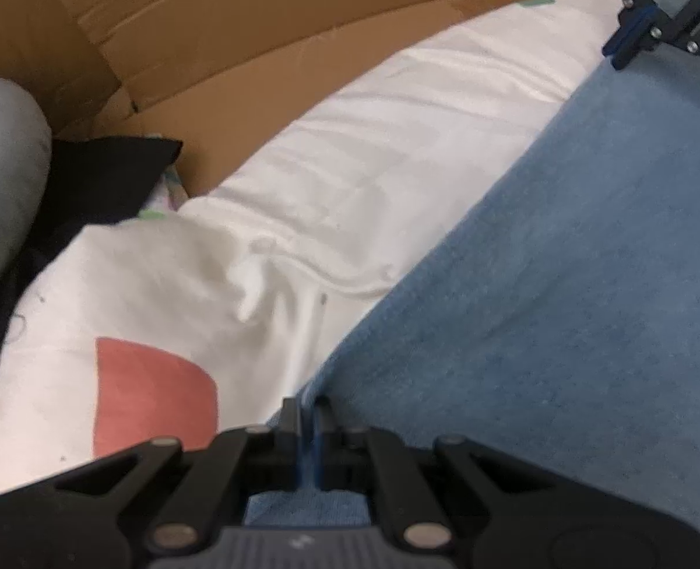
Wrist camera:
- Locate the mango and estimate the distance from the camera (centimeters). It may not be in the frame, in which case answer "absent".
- absent
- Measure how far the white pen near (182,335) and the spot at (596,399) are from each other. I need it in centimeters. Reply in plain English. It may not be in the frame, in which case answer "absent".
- absent
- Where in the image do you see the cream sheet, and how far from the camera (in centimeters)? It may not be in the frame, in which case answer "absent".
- (364,176), 20.1 cm
